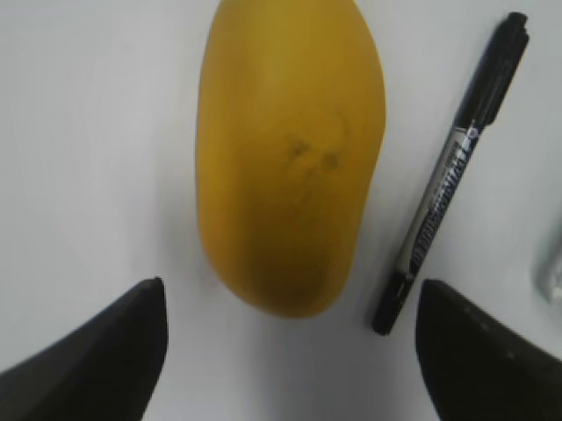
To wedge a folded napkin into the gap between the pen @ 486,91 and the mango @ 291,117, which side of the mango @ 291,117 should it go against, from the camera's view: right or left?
right
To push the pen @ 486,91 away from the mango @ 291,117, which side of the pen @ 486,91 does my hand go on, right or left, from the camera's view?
left
